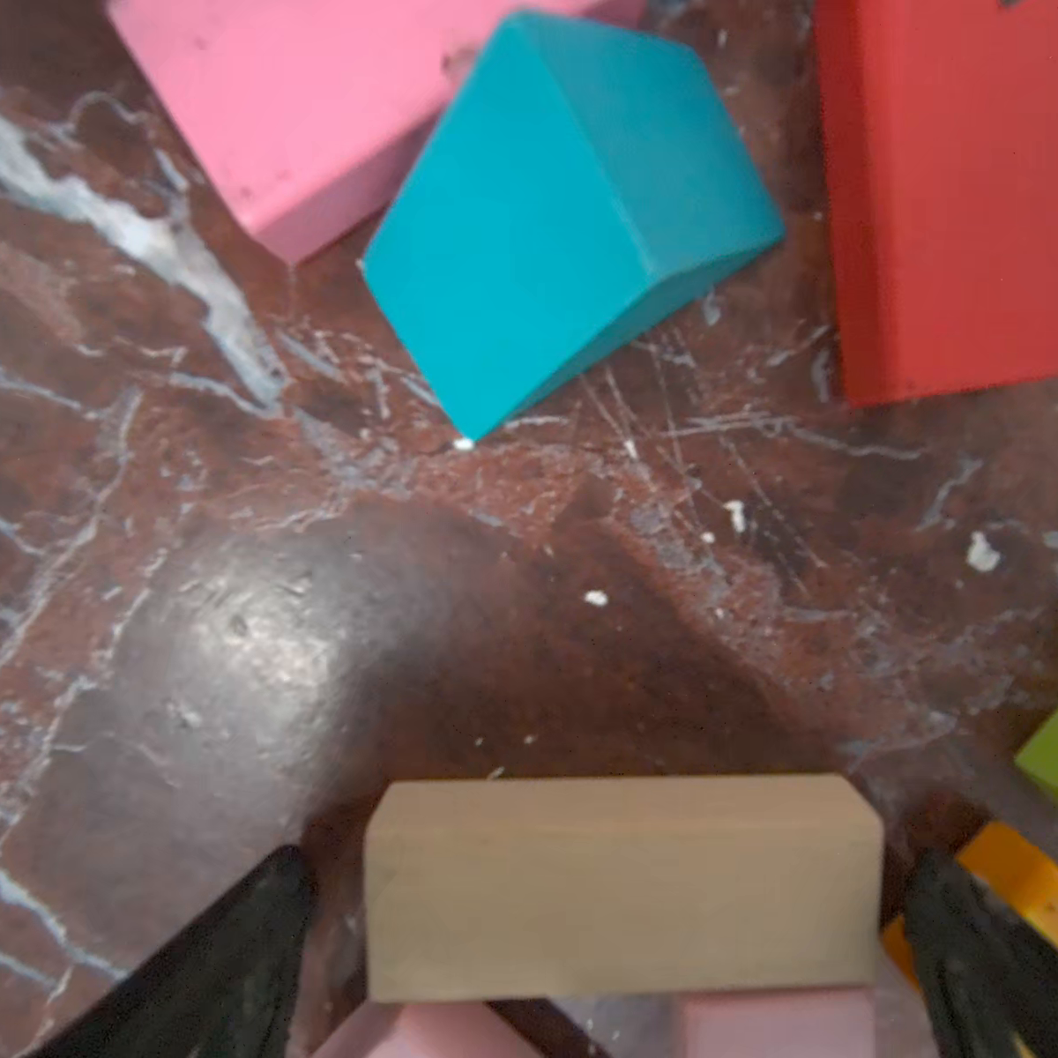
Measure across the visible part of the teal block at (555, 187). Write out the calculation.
Physical span ≈ 5.7 cm
Edges: (377, 303), (713, 86)
Apparent span = √((713 − 377)² + (303 − 86)²) = 400 px
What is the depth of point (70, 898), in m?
0.10
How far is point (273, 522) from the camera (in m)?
0.09
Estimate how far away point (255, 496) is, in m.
0.09
